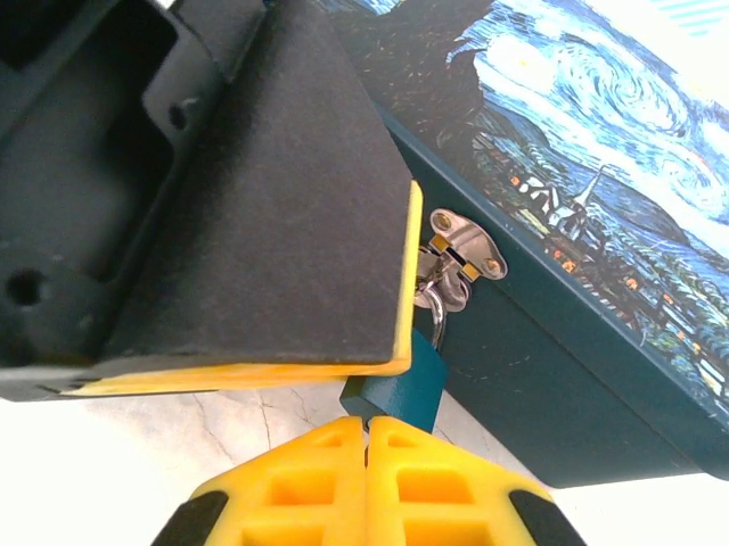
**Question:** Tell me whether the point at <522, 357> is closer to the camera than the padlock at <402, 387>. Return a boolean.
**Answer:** False

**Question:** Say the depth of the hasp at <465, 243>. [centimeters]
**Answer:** 10.4 centimeters, roughly.

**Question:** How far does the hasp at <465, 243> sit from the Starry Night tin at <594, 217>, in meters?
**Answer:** About 0.034 meters apart.

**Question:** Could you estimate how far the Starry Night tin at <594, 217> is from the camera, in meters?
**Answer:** Around 0.109 meters.

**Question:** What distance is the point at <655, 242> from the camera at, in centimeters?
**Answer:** The point at <655, 242> sits about 11.1 centimeters away.

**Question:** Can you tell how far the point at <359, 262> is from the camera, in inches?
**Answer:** I'd estimate 2.5 inches.

